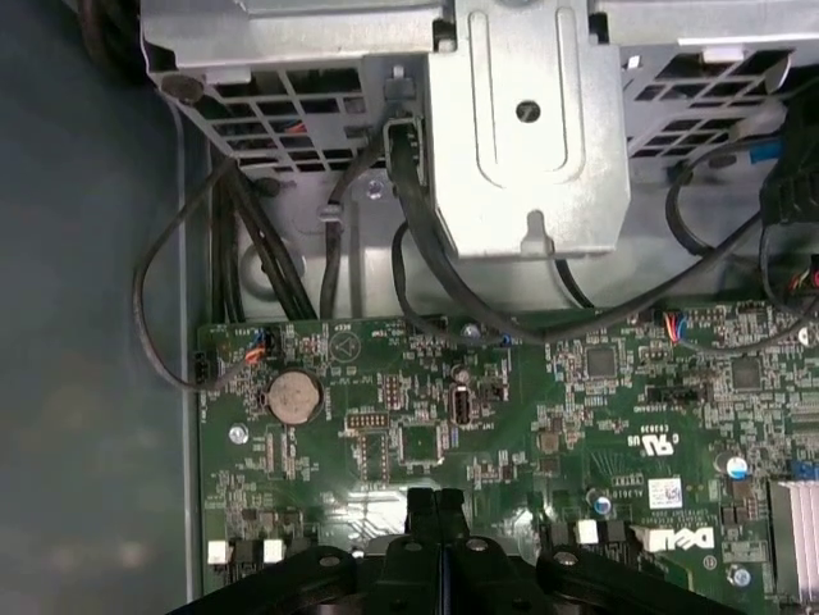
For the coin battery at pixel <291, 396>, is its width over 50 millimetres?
No.

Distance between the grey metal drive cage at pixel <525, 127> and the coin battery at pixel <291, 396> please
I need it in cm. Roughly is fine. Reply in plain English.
The estimated distance from the coin battery at pixel <291, 396> to the grey metal drive cage at pixel <525, 127> is 13 centimetres.

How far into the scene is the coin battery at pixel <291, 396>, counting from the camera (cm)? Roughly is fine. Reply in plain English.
Looking through the camera, the coin battery at pixel <291, 396> is about 20 centimetres away.

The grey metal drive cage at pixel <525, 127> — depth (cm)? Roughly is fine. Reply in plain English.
The z-distance from the camera to the grey metal drive cage at pixel <525, 127> is 13 centimetres.

